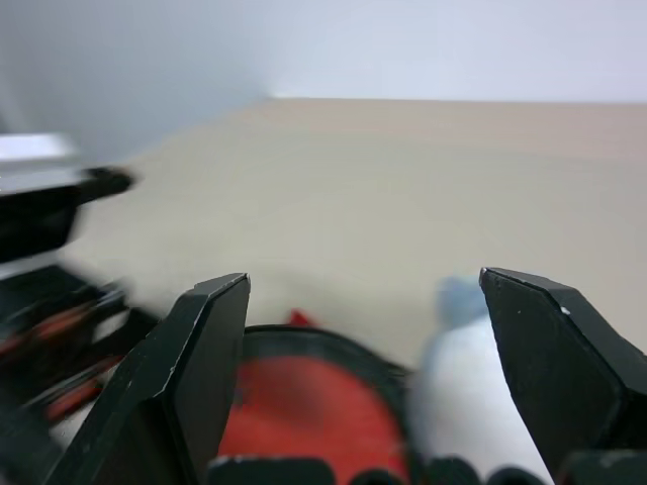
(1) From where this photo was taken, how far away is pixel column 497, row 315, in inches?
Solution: 4 in.
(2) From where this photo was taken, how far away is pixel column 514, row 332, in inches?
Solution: 3 in.
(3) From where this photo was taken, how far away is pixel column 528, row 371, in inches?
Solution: 3 in.
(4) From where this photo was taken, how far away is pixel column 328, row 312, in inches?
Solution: 11 in.
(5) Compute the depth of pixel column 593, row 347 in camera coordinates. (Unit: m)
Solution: 0.06 m.
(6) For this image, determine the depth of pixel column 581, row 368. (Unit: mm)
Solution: 65 mm.
